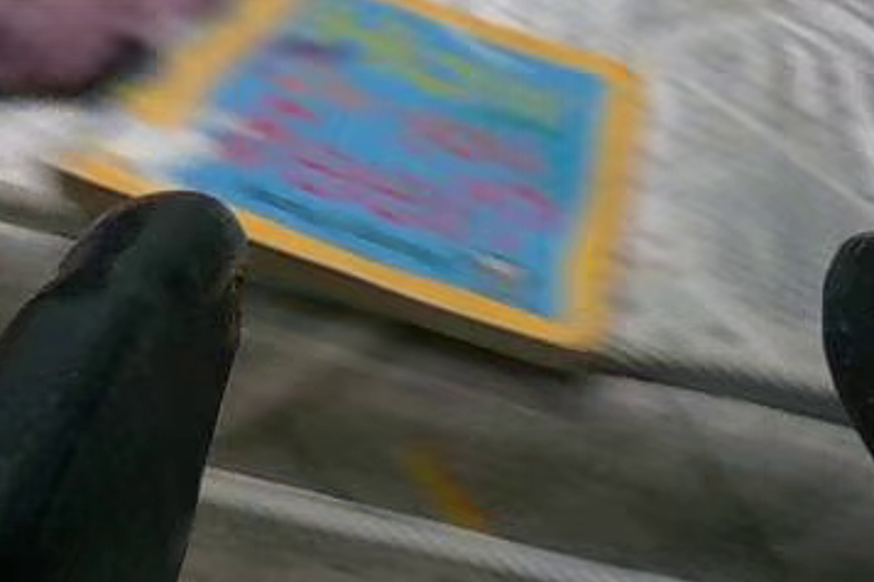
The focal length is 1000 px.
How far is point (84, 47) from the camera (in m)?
0.347
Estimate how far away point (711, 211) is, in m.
0.355
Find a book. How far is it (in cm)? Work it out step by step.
Position in the image: (397, 145)
Edges: (159, 64), (625, 223)
Span in pixels = √((625 − 159)² + (223 − 64)²) = 492 px
Physical span ≈ 16.5 cm
Depth = focal length × physical span ÷ span in pixels = 1000 × 16.5 ÷ 492 = 33.5 cm
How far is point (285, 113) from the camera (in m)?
0.332
